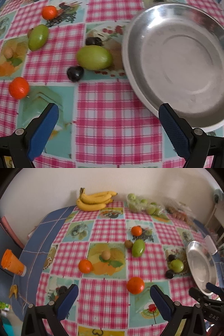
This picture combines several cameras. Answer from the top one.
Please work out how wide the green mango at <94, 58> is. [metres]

0.04 metres.

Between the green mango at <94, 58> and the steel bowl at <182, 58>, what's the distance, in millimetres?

149 millimetres.

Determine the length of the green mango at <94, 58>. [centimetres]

5 centimetres.

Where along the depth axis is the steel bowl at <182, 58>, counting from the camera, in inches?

8 inches.

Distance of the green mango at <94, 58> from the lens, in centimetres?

18 centimetres.

